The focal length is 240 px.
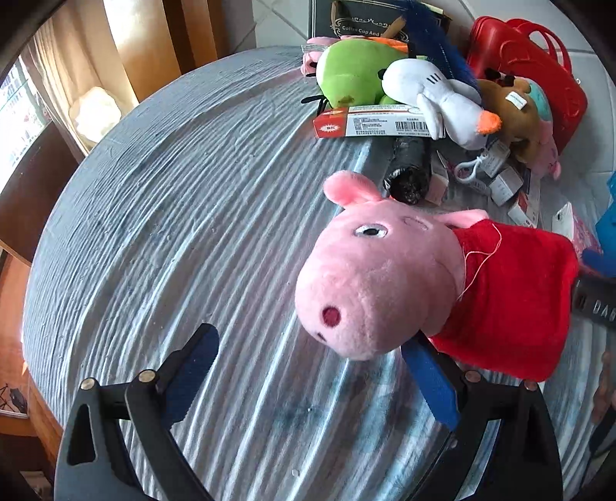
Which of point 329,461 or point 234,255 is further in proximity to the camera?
point 234,255

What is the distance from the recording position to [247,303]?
16.5 centimetres

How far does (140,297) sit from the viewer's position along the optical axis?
164 mm

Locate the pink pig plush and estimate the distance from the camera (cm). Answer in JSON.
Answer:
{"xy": [389, 281], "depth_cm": 8.1}

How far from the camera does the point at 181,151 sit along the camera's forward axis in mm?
239

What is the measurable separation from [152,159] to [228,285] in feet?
0.71

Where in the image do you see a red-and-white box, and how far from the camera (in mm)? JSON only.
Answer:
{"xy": [372, 121], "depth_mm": 197}

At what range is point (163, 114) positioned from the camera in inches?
11.47

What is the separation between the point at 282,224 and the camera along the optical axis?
0.19 metres

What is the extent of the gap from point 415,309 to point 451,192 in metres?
0.19

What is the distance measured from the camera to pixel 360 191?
0.400 feet

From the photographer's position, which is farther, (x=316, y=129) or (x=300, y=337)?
(x=316, y=129)

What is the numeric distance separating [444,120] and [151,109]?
473 mm

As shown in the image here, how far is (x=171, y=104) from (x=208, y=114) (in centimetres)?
13.0

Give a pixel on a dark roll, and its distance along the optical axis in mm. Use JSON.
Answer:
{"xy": [410, 170], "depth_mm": 163}

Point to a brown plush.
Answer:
[512, 112]

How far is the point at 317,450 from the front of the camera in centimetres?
12.0

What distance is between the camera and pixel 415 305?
83 mm

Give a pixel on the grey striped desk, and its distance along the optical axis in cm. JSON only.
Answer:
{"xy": [173, 216], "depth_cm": 19.8}

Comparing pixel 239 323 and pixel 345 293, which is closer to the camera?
pixel 345 293

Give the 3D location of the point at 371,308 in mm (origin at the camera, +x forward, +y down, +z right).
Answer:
(77, 16, 22)

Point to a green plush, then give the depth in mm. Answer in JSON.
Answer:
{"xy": [349, 73], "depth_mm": 201}

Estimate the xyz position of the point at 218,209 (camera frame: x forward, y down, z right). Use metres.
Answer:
(0.199, -0.046, -0.080)
